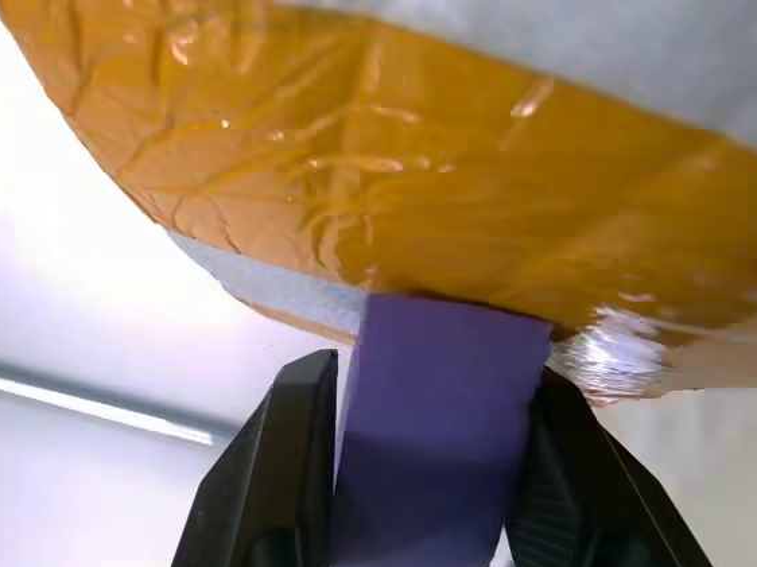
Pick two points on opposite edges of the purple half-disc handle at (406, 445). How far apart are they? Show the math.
Physical span: about 2.5 cm
Edge pixels: (345, 431), (518, 472)
Span in the image = sqrt((518 - 345)^2 + (472 - 431)^2) = 178 px
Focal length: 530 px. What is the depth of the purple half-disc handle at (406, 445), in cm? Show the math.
Distance = focal length * physical span / span in the image = 530 * 2.5 / 178 = 7.4 cm
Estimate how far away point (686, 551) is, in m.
0.060
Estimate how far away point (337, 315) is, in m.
0.094
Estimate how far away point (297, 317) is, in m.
0.106
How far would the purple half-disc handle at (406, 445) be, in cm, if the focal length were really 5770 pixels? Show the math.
Distance = focal length * physical span / span in the image = 5770 * 2.5 / 178 = 81.0 cm
